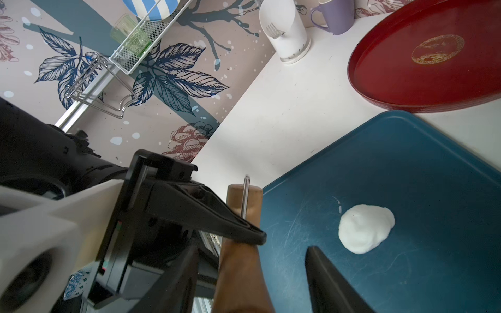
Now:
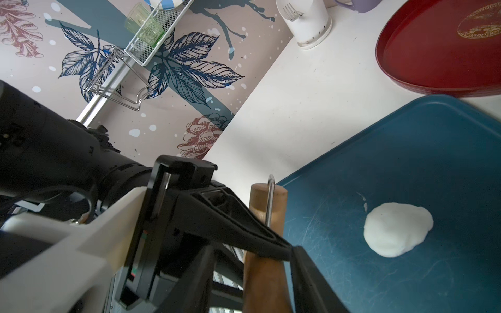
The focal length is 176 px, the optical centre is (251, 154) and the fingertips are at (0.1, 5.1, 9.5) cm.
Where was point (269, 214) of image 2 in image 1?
[244, 208]
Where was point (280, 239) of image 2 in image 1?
[254, 227]
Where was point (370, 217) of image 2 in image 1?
[344, 218]
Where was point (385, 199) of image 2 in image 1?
[356, 202]
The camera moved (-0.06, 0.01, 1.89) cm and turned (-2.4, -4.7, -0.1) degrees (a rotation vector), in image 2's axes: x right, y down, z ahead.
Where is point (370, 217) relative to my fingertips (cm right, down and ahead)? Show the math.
In image 1: (344, 218)
Lens distortion: small
With the camera's turn undone = (344, 218) rotated by (2.4, 4.7, 0.1) degrees = (362, 213)
Parallax in x = 362 - 370 = -8 px, too small to triangulate
Depth ≈ 25.7 cm
Right of the camera ≈ 17.5 cm
Down from the camera ≈ 8.6 cm
From the fingertips = (right, down, depth) - fingertips = (17.5, 8.6, 25.7) - (0.1, 5.1, 9.5) = (17.4, 3.5, 16.2) cm
Between the fingers? no
